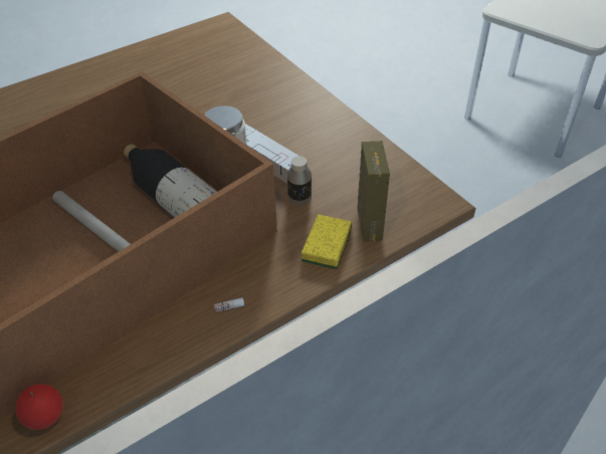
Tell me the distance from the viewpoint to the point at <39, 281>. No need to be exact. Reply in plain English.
It's roughly 1.2 metres from the lens.

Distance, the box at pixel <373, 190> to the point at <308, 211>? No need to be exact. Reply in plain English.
Around 0.2 metres.

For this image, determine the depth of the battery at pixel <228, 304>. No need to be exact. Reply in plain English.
The depth is 1.1 metres.

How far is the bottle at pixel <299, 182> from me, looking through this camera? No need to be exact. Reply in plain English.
Its depth is about 1.3 metres.

